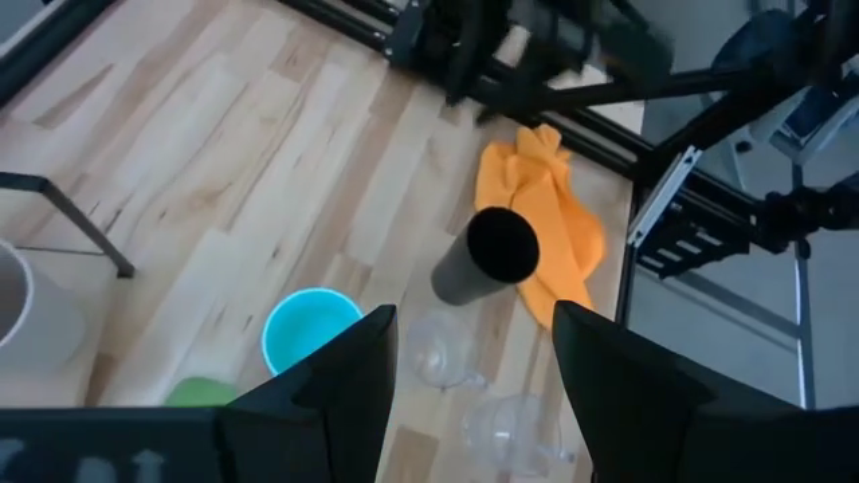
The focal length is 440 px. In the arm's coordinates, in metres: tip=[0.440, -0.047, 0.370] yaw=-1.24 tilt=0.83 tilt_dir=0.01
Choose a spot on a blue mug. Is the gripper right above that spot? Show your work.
Blue mug: at (309, 329)
Spot straight below the gripper: (320, 412)
Gap right in the picture ≈ -0.022 m
Gap up in the picture ≈ 0.074 m
Picture right, in the arm's axes = (cos(yaw), sin(yaw)) = (cos(-1.24), sin(-1.24)) = (0.325, -0.946)
Picture up, in the arm's axes = (-sin(yaw), cos(yaw)) = (0.946, 0.325)
Move = gap right · picture right + gap up · picture up = -0.022 · (0.325, -0.946) + 0.074 · (0.946, 0.325) = (0.063, 0.045) m
Goal = tip + move = (0.440, -0.047) + (0.063, 0.045) = (0.503, -0.002) m
Length of the move = √(0.063² + 0.045²) = 0.077 m
Lined up (within 0.02 m)? 0.077 ≥ 0.02, so no
